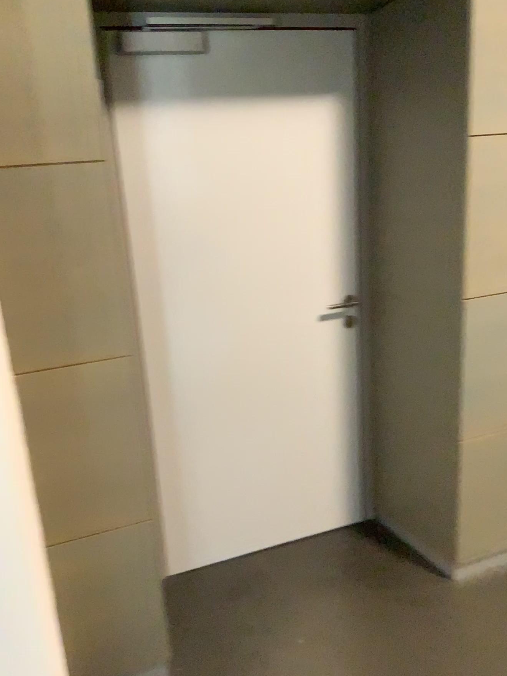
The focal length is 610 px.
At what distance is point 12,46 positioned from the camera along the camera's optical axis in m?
1.38

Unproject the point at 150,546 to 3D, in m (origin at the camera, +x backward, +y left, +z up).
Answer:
(-1.81, 0.30, -0.62)

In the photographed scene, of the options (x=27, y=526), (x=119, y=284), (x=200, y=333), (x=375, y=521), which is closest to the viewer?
(x=27, y=526)

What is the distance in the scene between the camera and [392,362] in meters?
2.45

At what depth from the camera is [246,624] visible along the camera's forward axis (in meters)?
2.15

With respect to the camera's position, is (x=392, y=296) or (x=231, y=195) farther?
(x=392, y=296)

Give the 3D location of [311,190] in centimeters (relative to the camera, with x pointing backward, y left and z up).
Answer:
(-225, -22, 54)

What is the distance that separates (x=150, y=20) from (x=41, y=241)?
87cm

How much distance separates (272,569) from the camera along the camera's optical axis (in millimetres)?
2438

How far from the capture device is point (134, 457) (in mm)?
1725

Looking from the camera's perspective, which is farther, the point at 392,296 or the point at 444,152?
the point at 392,296

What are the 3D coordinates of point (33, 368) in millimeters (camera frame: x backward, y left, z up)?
(-1573, 568, -79)

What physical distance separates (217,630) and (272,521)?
0.52m

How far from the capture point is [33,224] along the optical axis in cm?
149

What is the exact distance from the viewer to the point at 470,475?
2.20m

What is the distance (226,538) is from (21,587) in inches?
52.0

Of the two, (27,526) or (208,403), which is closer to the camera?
(27,526)

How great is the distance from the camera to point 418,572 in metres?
2.37

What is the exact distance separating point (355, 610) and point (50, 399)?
4.41 ft

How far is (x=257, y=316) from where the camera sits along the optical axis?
7.55 feet

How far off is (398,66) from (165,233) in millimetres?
987

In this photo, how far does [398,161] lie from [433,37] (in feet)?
1.35

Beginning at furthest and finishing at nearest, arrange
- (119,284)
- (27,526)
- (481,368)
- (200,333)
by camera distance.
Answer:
1. (200,333)
2. (481,368)
3. (119,284)
4. (27,526)
